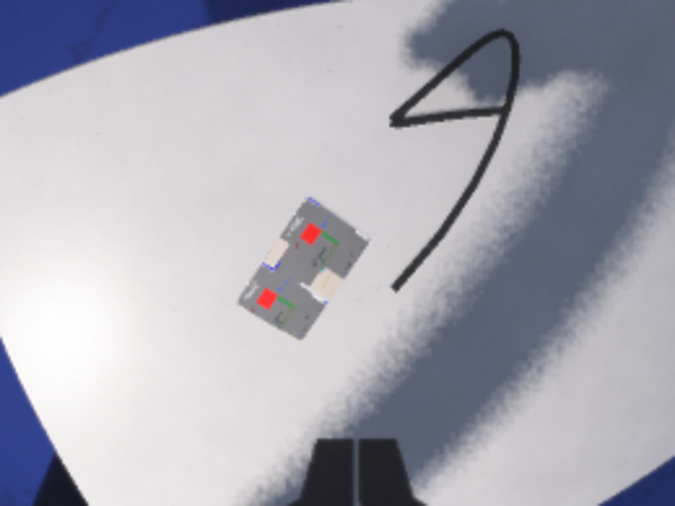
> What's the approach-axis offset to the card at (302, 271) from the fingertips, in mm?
225 millimeters
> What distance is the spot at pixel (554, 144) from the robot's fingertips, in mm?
332 millimeters
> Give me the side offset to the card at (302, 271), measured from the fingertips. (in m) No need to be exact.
Left by 0.04 meters
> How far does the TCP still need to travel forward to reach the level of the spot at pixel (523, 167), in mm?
275 millimeters
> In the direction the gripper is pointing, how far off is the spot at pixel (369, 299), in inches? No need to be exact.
9 inches
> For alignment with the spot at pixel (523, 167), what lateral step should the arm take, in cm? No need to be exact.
Right by 13 centimeters
